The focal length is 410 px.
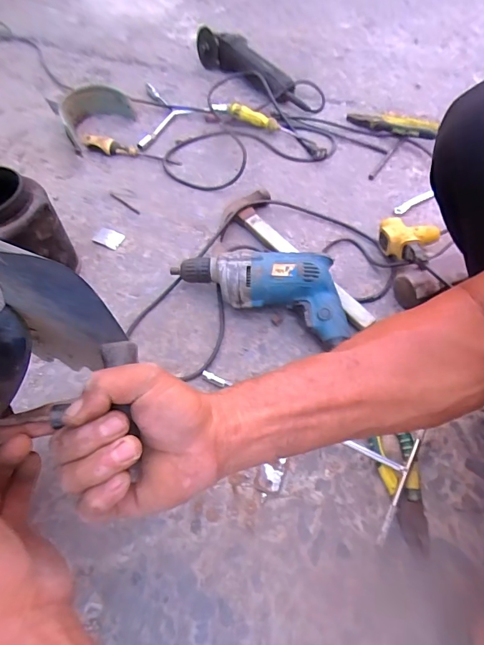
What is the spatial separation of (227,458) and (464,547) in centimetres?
35.6

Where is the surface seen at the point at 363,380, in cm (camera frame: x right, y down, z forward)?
(9.0, 4.3, 30.5)

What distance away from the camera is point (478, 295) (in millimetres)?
303

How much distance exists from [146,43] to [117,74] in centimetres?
17.8

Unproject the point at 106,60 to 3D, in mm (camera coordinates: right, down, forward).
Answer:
(-359, -696, 1099)

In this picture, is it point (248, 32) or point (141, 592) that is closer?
point (141, 592)

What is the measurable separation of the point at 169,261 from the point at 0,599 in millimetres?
563

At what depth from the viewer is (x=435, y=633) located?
1.376 ft

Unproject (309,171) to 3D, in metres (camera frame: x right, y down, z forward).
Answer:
(0.137, -0.307, 0.838)

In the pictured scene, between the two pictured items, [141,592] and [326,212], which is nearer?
[141,592]

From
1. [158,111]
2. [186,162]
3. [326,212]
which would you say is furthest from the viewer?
[158,111]

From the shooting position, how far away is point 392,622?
1.410 feet

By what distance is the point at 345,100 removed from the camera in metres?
0.951

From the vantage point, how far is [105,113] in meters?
0.937

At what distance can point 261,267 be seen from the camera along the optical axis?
604mm

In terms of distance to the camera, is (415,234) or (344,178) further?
(344,178)

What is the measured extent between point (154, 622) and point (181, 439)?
1.004 ft

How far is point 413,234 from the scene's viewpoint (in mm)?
661

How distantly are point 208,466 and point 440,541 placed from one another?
1.151 feet

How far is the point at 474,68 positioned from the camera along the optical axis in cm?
112.2

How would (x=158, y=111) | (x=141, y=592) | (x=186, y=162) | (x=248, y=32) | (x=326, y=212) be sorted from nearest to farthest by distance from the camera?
(x=141, y=592) → (x=326, y=212) → (x=186, y=162) → (x=158, y=111) → (x=248, y=32)

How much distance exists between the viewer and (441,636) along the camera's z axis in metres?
0.418

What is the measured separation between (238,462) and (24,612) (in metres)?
0.144
